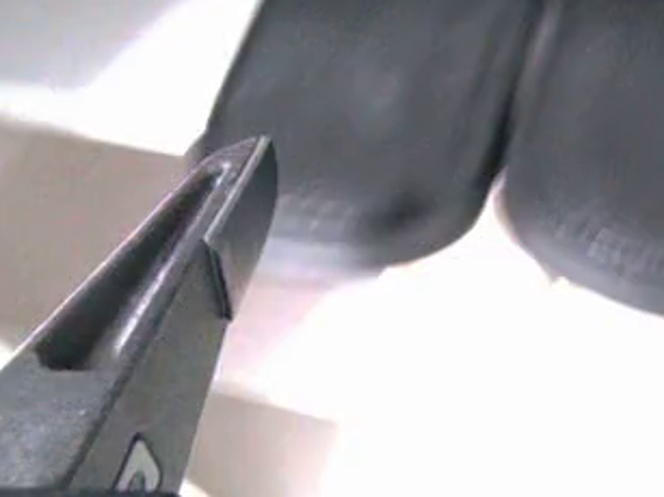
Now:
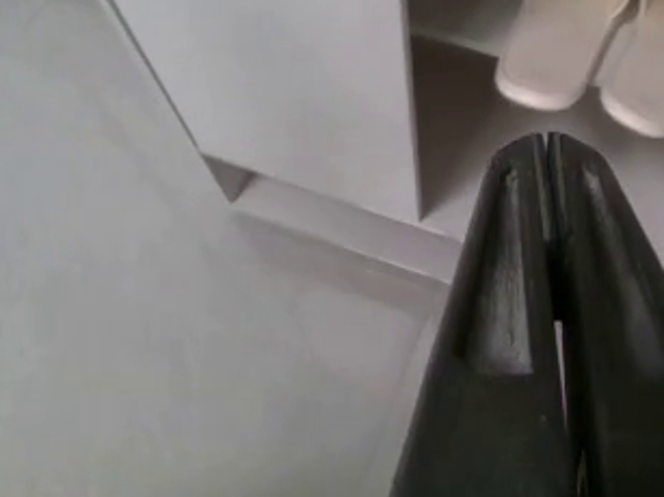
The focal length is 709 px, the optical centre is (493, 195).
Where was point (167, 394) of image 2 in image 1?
out of view
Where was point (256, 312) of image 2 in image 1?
out of view
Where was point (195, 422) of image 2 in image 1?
out of view
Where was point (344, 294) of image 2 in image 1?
out of view
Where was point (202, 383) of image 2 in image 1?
out of view
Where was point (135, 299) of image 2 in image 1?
out of view
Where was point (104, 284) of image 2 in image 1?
out of view
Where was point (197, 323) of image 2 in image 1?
out of view
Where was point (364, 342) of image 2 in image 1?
out of view
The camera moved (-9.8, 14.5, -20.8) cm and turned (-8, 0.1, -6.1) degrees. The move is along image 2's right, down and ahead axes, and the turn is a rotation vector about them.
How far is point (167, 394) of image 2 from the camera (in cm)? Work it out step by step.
Match in image 1: out of view, so can't triangulate
Estimated depth ≈ 84.8 cm
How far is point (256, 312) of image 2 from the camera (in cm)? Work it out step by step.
Match in image 1: out of view, so can't triangulate
Estimated depth ≈ 88.9 cm
